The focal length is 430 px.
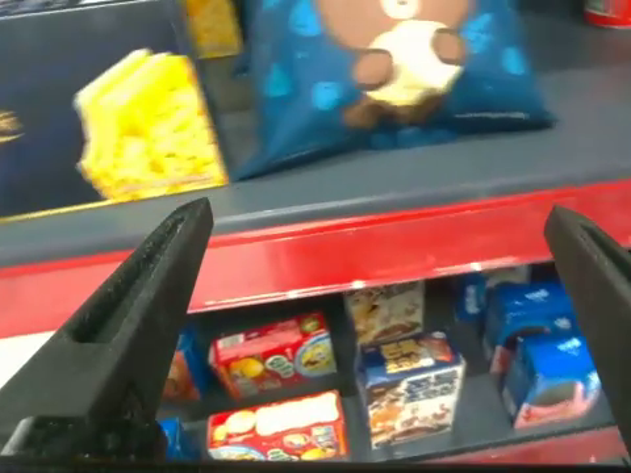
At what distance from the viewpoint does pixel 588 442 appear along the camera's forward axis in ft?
1.76

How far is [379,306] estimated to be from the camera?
2.018 feet

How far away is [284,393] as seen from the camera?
64.2 centimetres

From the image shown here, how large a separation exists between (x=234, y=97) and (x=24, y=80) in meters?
0.16

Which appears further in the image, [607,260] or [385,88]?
[385,88]

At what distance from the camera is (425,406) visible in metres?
0.52

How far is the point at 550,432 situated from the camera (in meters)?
0.56

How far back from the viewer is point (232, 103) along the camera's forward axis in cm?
35.4

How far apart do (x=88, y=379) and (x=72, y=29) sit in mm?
194

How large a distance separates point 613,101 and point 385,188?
19.4cm

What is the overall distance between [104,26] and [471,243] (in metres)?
0.22

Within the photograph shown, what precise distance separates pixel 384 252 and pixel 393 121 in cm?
7.9

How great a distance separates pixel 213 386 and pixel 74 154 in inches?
19.29

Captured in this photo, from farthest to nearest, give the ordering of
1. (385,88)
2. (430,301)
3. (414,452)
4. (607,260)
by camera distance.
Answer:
(430,301), (414,452), (385,88), (607,260)

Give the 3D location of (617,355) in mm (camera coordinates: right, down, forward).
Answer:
(65, 26, 87)

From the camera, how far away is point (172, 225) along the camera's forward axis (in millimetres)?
112

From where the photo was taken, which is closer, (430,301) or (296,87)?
(296,87)

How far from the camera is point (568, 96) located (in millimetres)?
306

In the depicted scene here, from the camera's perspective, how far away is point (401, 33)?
22.8 cm

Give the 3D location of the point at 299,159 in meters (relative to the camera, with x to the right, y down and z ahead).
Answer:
(-0.010, -0.048, 0.270)

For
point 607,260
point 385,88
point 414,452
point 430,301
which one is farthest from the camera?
point 430,301

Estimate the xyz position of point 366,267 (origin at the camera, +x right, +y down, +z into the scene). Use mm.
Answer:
(31, 19, 256)
